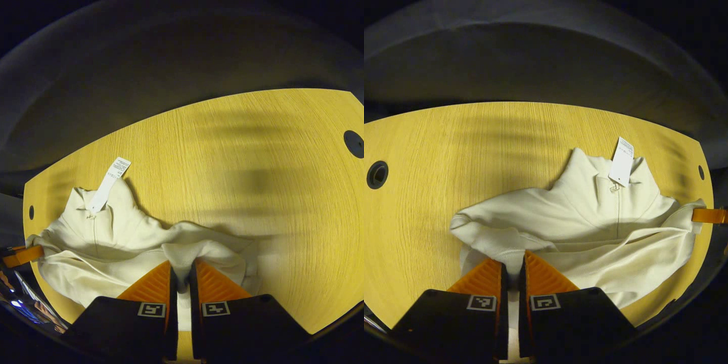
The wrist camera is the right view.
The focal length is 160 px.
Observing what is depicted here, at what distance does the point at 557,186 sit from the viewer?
0.21 m

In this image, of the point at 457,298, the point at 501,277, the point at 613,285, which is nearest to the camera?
the point at 457,298

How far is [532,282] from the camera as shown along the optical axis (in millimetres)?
81

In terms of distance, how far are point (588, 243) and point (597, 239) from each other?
0.062 ft

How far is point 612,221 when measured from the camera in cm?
22.6

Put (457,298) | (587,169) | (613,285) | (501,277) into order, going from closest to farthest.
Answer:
(457,298), (501,277), (613,285), (587,169)

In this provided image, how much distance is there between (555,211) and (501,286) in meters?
0.14

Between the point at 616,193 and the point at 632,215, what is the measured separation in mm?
52

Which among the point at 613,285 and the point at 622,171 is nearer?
the point at 613,285

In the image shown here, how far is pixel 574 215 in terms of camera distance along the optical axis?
0.693ft

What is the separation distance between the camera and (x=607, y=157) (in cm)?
29.3

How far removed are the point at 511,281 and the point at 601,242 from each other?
0.482 feet

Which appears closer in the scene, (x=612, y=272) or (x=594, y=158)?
(x=612, y=272)

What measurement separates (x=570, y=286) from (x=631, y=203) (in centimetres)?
21.2

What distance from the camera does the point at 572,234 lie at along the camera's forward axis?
0.666ft

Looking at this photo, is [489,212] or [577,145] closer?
[489,212]

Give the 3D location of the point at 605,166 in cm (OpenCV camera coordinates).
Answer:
(10.0, -2.9, 25.8)

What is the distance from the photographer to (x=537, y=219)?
197 mm

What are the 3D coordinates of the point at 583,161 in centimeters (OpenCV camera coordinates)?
(5.9, -3.6, 24.4)

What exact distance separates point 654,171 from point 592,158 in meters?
0.19

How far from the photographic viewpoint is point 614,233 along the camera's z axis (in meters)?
0.22

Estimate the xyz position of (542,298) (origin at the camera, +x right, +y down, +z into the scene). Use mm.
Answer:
(2, 63, 59)

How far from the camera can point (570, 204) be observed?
0.693ft
